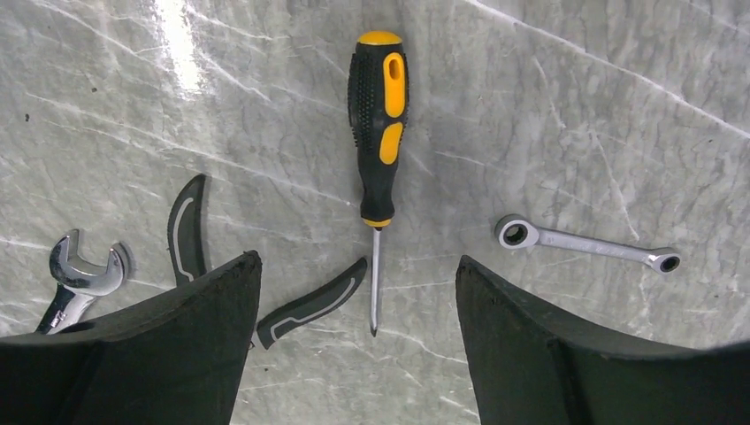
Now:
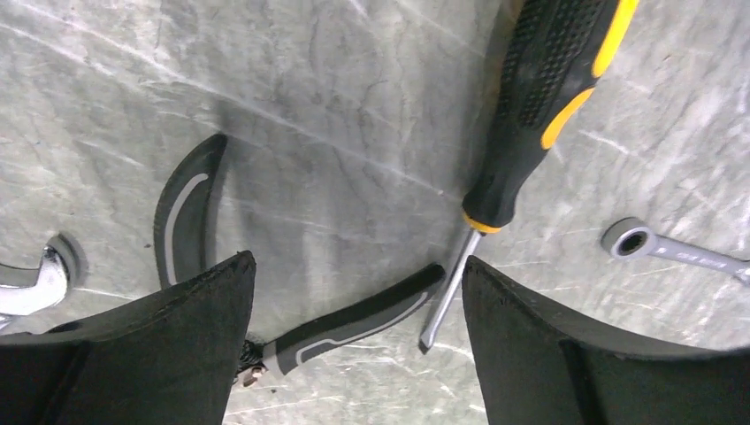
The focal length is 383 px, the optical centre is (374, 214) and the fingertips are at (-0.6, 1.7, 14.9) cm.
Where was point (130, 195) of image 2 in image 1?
[155, 216]
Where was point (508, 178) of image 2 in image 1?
[372, 185]
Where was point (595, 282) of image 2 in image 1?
[508, 272]
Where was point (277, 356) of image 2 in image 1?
[257, 332]
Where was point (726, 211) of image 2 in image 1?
[600, 204]
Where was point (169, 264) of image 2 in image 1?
[177, 258]
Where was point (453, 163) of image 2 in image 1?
[350, 182]
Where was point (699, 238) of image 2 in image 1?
[588, 230]
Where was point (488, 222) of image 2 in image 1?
[372, 218]
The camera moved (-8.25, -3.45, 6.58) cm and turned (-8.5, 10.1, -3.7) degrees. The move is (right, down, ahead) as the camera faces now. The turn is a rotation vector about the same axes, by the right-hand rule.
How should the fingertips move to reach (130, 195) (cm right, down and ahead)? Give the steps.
Same point in image 1: (155, 216)
Lens distortion: small
Corrected for the turn = (155, 216) rotated by (8.5, -10.1, 3.7) degrees = (52, 136)
Parallax in x = 52 − 130 = -78 px
Pixels from centre = 52 − 374 = -322 px
Depth = (focal length × move right − pixels from centre × move ahead) ÷ parallax = (383 × (-8.25) − (-322) × 6.58) ÷ (-78) = (-3159.75 − (-2118.76)) ÷ (-78) = -1040.99 ÷ (-78) = 13.3 cm
Right of the camera = (x − centre x) × depth ÷ focal length = (130 − 374) × 13.3 ÷ 383 = -8.5 cm
Down from the camera = (y − centre y) × depth ÷ focal length = (195 − 214) × 13.3 ÷ 383 = -0.7 cm
Offset = (right, down, depth) − fingertips = (-8.5, -0.7, 13.3) − (-0.6, 1.7, 14.9) = (-7.9, -2.4, -1.6) cm
Would closing now pinch that exact spot? no
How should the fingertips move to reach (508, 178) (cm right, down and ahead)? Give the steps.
Same point in image 1: (372, 185)
Lens distortion: small
Corrected for the turn = (372, 185) rotated by (8.5, -10.1, 3.7) degrees = (307, 123)
Parallax in x = 307 − 508 = -201 px
Pixels from centre = 307 − 374 = -67 px
Depth = (focal length × move right − pixels from centre × move ahead) ÷ parallax = (383 × (-8.25) − (-67) × 6.58) ÷ (-201) = (-3159.75 − (-440.86)) ÷ (-201) = -2718.89 ÷ (-201) = 13.5 cm
Right of the camera = (x − centre x) × depth ÷ focal length = (508 − 374) × 13.5 ÷ 383 = 4.7 cm
Down from the camera = (y − centre y) × depth ÷ focal length = (178 − 214) × 13.5 ÷ 383 = -1.3 cm
Offset = (right, down, depth) − fingertips = (4.7, -1.3, 13.5) − (-0.6, 1.7, 14.9) = (5.3, -3.0, -1.4) cm
Would closing now pinch that exact spot? no
